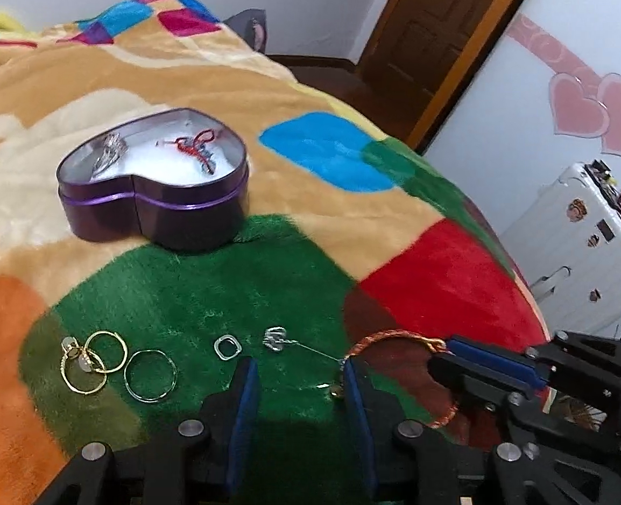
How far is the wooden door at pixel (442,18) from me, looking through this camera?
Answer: Around 1408mm.
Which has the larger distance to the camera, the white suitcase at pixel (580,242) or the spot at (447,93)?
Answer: The spot at (447,93).
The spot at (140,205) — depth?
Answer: Around 136mm.
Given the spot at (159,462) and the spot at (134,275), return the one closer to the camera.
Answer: The spot at (159,462).
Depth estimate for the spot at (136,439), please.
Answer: Around 94mm.
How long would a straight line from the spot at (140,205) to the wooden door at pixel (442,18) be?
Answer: Around 2000mm.
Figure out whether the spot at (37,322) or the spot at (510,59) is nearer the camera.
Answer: The spot at (37,322).
